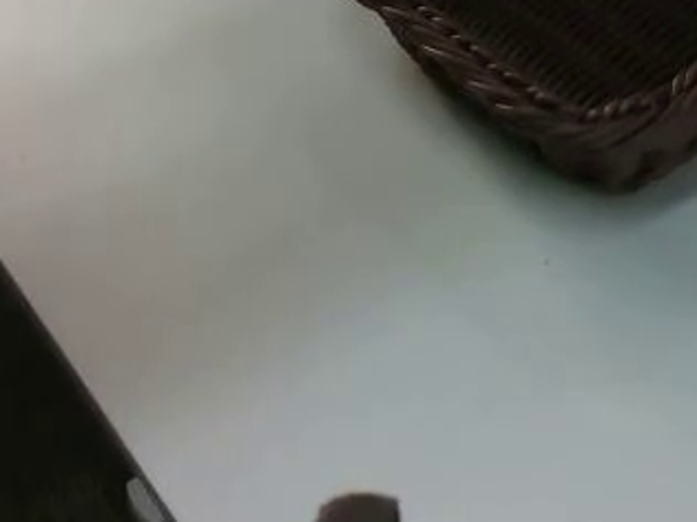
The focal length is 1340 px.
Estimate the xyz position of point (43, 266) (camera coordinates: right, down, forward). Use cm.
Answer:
(-11.6, 0.2, 52.8)

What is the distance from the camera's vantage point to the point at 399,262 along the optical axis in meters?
0.509

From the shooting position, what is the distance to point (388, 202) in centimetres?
52.9

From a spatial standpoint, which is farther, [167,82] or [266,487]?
[167,82]

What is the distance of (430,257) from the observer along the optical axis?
50.8 cm

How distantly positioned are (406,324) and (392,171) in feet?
0.257

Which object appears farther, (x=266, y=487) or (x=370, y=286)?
(x=370, y=286)

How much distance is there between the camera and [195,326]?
50.0 centimetres

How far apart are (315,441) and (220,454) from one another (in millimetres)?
32

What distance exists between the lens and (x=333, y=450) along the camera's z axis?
0.458 m

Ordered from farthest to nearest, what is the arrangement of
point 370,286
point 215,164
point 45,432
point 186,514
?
1. point 45,432
2. point 215,164
3. point 370,286
4. point 186,514

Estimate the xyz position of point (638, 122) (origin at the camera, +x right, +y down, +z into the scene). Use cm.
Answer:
(9.9, -4.7, 45.4)

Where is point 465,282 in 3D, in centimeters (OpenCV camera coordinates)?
(4.3, 0.8, 49.9)

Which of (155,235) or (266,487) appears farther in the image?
(155,235)

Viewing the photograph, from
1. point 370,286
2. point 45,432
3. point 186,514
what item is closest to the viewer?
point 186,514

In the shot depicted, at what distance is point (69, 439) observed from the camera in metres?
1.352

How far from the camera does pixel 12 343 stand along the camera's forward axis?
1.438 metres

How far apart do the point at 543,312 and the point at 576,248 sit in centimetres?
3.3

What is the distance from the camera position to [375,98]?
0.569m

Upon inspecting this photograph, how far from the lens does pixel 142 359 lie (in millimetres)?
493

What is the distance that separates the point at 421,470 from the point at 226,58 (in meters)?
0.230

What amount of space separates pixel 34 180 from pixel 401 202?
0.151m

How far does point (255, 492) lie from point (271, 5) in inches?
10.01
